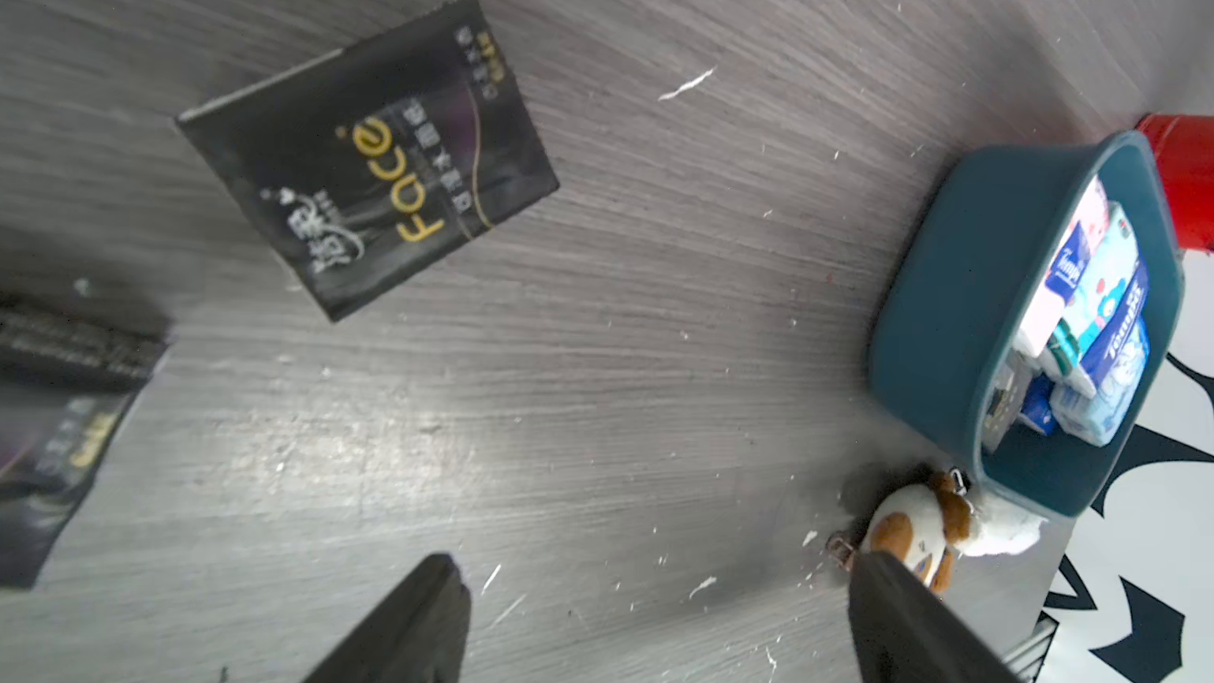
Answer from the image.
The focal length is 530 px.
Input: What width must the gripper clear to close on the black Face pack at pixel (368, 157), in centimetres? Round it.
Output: 6
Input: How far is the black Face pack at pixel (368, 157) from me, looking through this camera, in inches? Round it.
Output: 4
